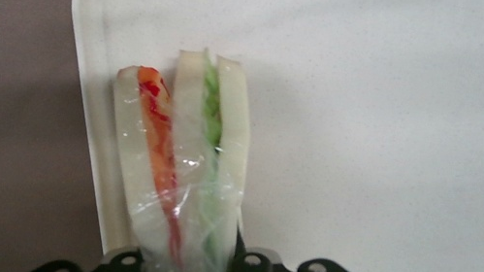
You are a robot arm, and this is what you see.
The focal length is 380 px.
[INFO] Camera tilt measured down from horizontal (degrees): 75
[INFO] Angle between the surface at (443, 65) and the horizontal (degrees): 1
